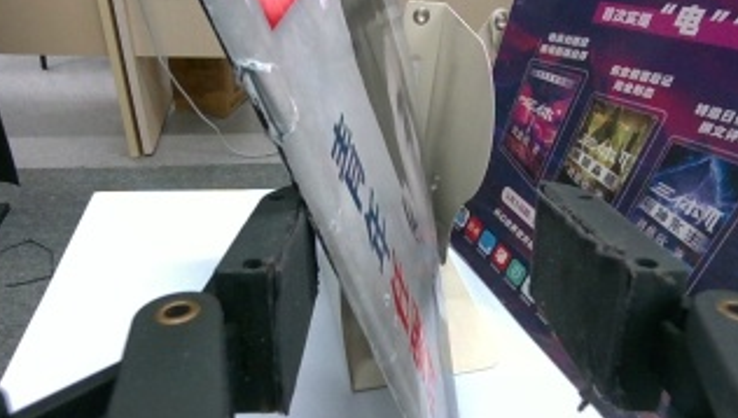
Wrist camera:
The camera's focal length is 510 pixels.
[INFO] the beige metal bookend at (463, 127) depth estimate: 25 centimeters
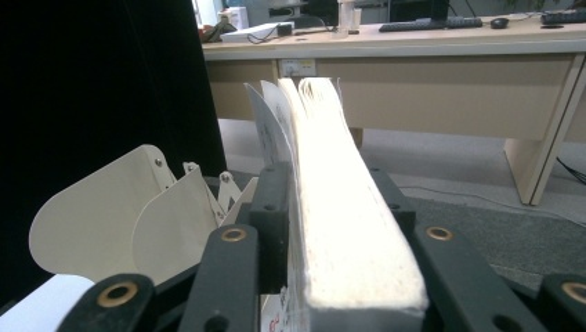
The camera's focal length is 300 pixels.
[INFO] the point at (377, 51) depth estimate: 129 centimeters
